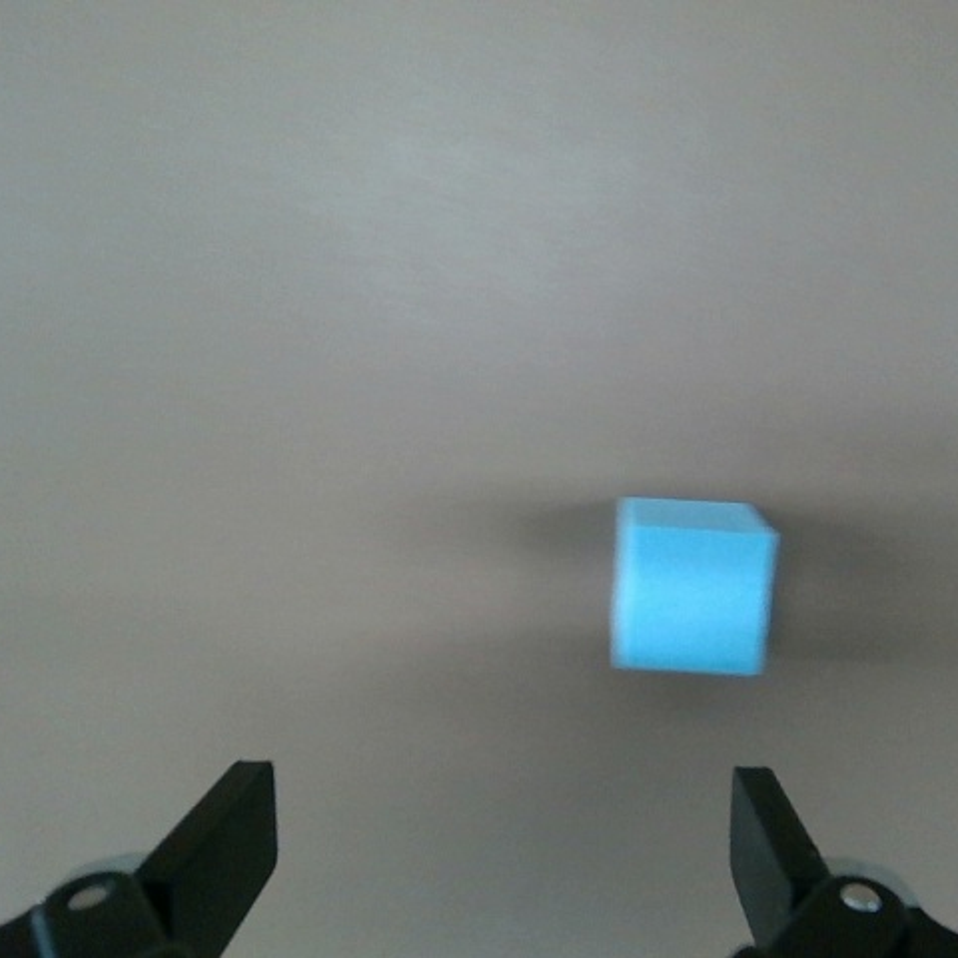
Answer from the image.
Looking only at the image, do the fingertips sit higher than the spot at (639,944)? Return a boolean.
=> true
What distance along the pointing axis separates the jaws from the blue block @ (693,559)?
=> 5.5 in
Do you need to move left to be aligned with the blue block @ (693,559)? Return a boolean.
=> false
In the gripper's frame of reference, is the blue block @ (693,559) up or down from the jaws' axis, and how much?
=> up 0.9 in
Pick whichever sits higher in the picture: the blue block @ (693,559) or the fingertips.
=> the blue block @ (693,559)
